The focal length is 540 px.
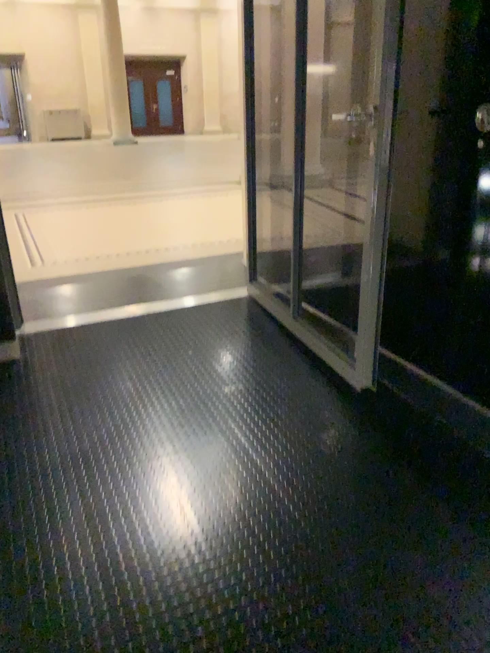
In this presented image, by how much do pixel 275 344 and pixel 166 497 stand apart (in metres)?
1.17

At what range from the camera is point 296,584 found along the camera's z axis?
1469 millimetres

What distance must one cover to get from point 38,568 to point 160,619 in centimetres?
39

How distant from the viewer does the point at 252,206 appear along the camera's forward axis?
318cm

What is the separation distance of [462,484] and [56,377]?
68.2 inches

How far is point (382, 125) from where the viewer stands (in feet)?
6.02

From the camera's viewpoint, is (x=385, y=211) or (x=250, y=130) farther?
(x=250, y=130)

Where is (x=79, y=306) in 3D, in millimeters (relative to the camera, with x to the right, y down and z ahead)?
(-996, -80, 3279)

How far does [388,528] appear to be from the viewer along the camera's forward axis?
1.65 meters

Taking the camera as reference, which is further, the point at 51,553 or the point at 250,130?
the point at 250,130

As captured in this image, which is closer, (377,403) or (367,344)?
(367,344)

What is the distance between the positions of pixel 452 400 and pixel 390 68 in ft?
3.99

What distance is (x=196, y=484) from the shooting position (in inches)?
71.3

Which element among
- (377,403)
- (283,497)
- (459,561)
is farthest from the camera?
(377,403)

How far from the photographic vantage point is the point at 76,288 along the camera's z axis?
3490mm

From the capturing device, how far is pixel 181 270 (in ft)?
12.4

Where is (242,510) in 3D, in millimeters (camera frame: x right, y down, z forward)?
(-5, 603, 1714)

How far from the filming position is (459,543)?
5.20 ft

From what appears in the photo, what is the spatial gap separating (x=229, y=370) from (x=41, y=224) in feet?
9.08

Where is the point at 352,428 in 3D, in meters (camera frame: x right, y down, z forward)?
(0.42, 0.42, 2.11)

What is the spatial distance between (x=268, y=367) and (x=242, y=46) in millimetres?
1794

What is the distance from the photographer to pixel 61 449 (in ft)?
6.52

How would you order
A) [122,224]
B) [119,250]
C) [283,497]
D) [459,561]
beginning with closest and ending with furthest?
[459,561]
[283,497]
[119,250]
[122,224]
